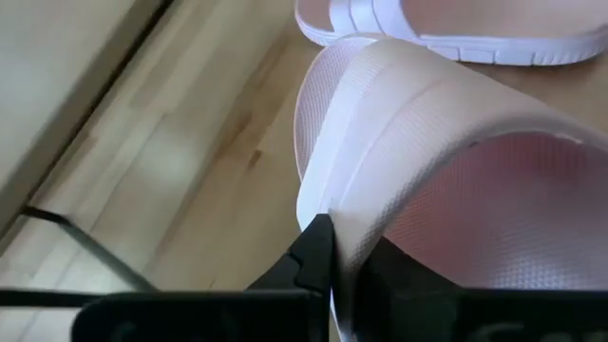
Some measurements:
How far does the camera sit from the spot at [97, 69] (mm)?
About 166 mm from the camera.
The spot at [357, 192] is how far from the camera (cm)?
Close to 8.7 cm.
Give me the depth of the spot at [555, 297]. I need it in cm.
Close to 3.5 cm.
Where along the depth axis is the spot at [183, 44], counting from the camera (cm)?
Maybe 39.2 cm.
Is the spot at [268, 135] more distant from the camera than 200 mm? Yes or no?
Yes
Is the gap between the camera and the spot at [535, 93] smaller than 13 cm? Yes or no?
No
